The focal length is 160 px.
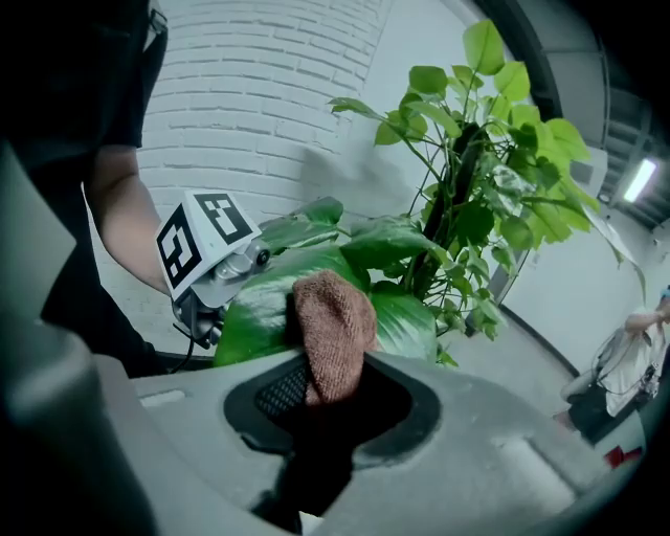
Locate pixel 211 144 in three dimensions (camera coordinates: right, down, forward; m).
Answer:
(-0.391, -0.381, 0.341)

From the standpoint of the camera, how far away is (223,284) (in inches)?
4.46

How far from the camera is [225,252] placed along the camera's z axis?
0.336ft

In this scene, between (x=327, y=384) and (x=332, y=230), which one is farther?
(x=332, y=230)

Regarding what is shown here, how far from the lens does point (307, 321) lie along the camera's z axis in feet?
0.311

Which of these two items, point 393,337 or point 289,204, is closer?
point 393,337

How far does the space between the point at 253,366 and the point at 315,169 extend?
0.571m

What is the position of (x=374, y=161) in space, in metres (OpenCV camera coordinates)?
(0.140, -0.399, 0.526)

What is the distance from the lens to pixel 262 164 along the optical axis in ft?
1.406

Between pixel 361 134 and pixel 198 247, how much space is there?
24.55 inches

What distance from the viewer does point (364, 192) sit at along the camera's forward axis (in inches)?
22.72

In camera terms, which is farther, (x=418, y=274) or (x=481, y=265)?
(x=418, y=274)

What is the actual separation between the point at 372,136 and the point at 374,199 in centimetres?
24.1

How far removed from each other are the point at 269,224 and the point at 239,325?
0.238m

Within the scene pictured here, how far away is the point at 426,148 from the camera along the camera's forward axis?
49.8 centimetres

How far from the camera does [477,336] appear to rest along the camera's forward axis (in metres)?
1.675

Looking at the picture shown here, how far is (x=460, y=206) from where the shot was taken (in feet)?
0.917

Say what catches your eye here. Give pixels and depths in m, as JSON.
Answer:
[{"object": "brown terry cloth", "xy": [333, 320], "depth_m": 0.093}]
